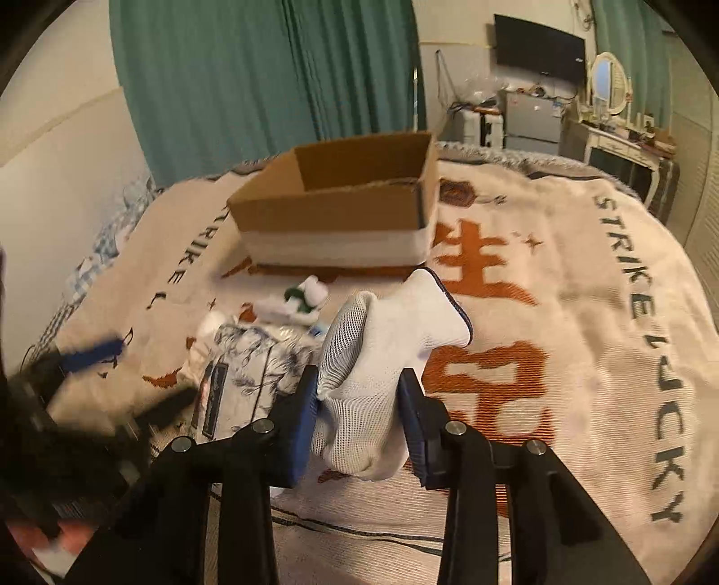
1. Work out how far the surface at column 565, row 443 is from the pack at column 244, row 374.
22.1 centimeters
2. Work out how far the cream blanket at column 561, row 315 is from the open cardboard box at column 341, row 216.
24.4 centimeters
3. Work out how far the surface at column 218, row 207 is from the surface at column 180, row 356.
39.0 centimeters
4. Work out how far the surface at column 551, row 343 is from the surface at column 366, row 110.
224.9 centimeters
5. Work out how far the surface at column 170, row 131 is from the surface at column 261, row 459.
132.5 centimeters
